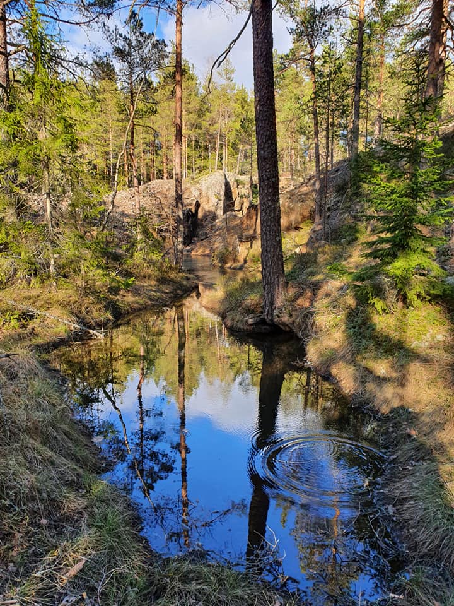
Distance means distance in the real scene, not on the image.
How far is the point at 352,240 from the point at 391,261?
30.1ft

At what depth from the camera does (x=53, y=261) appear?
10.8 meters

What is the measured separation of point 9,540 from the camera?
3.18 metres

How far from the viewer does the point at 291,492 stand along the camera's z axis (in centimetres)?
484

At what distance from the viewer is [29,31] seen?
936cm

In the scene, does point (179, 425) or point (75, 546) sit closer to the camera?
point (75, 546)

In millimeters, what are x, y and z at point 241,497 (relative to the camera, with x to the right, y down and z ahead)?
(176, 2307, 4785)

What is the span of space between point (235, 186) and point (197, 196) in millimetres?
6121

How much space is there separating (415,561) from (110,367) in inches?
278

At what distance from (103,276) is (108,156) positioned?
108ft

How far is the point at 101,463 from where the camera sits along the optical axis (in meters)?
5.25

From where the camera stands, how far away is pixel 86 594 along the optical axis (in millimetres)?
2912

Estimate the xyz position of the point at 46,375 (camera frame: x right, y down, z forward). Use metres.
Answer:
(-3.05, 1.23, 6.81)

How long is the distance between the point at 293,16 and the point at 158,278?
13192 mm

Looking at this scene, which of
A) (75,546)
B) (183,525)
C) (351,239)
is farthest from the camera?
(351,239)

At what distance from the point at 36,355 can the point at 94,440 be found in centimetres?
293

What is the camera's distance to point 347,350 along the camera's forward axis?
27.3 feet

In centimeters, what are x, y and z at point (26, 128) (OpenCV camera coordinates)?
(-493, -429, 994)

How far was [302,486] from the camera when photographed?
16.2ft

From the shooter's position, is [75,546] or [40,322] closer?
[75,546]

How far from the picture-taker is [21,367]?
611 cm

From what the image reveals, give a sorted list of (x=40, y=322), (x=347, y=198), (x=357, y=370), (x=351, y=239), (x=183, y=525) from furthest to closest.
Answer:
(x=347, y=198) > (x=351, y=239) > (x=40, y=322) > (x=357, y=370) > (x=183, y=525)

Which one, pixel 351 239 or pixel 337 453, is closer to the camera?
pixel 337 453
